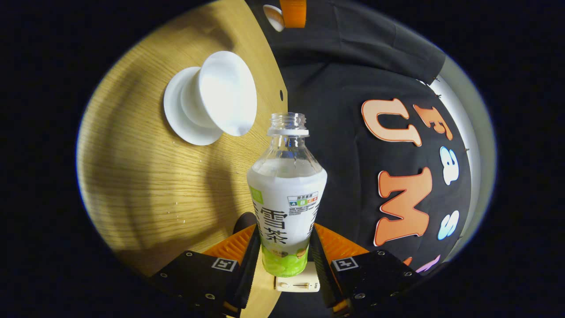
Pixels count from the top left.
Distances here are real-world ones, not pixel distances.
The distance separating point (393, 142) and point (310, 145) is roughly 38 centimeters.
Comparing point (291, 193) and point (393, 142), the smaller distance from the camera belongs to point (291, 193).
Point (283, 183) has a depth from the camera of 8 centimeters.
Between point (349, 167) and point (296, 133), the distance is 49 centimeters.
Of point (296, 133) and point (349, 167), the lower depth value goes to point (296, 133).
